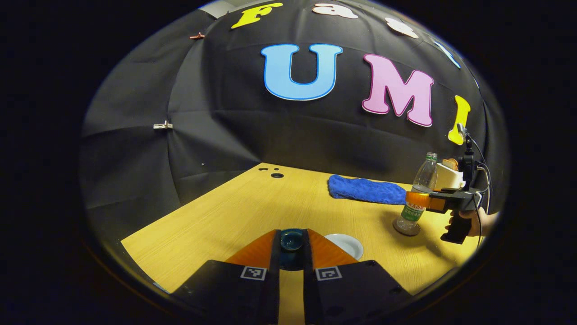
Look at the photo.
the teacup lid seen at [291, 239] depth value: 12 centimeters
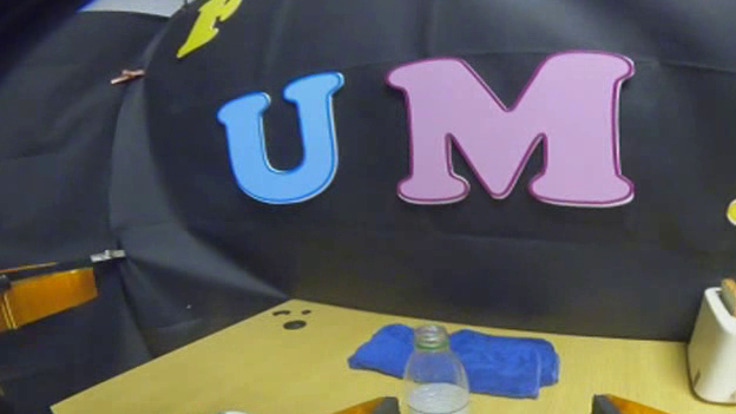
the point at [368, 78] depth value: 68 centimeters
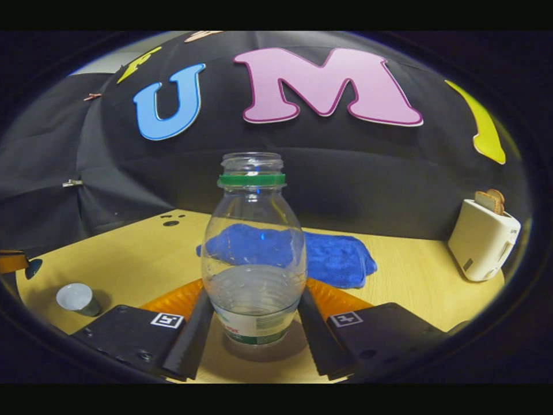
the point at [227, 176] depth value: 9 centimeters
